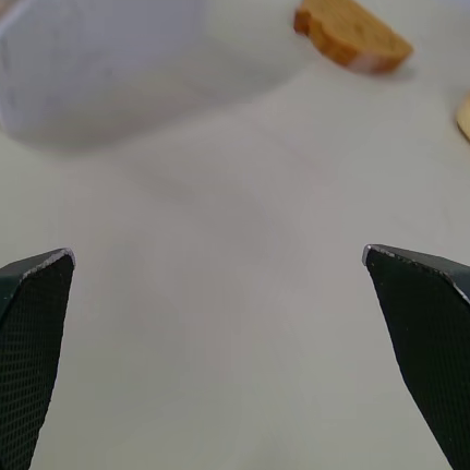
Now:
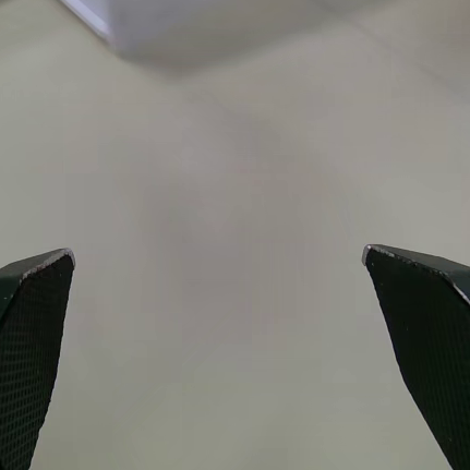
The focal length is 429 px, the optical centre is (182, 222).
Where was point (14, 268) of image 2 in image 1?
on the gripper
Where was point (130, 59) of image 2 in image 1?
[21, 138]
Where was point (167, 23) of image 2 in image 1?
[59, 105]
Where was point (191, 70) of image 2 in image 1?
[82, 150]
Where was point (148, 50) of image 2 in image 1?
[40, 130]
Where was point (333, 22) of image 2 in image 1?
[216, 107]
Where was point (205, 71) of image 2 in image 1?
[96, 151]
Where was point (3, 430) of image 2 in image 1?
on the gripper
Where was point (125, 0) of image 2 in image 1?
[14, 84]
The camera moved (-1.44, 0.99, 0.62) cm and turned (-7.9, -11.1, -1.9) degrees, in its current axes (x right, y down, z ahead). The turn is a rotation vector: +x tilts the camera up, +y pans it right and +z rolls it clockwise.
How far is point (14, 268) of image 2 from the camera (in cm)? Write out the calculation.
In image 1: it moves with the camera, so can't triangulate
Depth ≈ 8.2 cm
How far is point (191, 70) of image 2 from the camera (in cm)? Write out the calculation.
In image 1: (82, 150)
Lens distortion: small
With the camera's turn undone = (82, 150) rotated by (7.9, 11.1, 1.9) degrees = (169, 88)
Shift in x = 169 - 191 = -22 px
Pixels from centre = 169 - 182 = -13 px
Depth = (focal length · move right - pixels from centre · move ahead) / shift = (429 · (-1.44) - (-13) · 0.62) / (-22) = (-617.76 - (-8.06)) / (-22) = -609.7 / (-22) = 27.7 cm
